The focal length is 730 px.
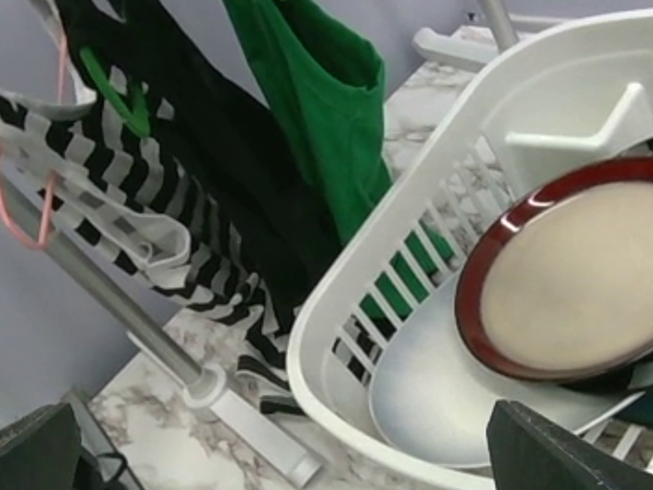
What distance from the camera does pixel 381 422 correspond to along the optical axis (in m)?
0.530

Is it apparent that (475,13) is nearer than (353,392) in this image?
No

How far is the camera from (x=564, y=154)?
0.616m

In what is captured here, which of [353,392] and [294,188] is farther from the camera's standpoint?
[294,188]

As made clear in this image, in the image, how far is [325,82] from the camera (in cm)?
55.3

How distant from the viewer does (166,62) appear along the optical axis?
1.804 feet

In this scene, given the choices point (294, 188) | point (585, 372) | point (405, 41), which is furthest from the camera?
point (405, 41)

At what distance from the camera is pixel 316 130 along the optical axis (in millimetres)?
578

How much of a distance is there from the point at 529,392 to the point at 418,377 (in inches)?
3.59

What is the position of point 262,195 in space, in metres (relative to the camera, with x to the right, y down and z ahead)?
(-0.052, -0.038, 0.594)

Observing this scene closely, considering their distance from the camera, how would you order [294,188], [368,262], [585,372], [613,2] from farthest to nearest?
[613,2] → [294,188] → [368,262] → [585,372]

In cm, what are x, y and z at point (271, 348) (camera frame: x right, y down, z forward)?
(-5.5, 10.4, 72.4)

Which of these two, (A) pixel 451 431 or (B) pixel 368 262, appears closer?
(A) pixel 451 431

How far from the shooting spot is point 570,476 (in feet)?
0.325

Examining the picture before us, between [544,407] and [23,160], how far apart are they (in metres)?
0.397

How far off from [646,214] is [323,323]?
0.808 ft

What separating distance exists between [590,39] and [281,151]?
0.268 m

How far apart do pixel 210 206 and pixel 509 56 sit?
280mm

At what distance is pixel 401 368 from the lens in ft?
1.881

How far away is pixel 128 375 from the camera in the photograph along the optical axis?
0.869 meters

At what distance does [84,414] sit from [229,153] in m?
0.446

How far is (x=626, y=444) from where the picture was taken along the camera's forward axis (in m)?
0.455

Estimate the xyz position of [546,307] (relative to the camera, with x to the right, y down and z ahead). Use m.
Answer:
(0.161, 0.046, 0.536)
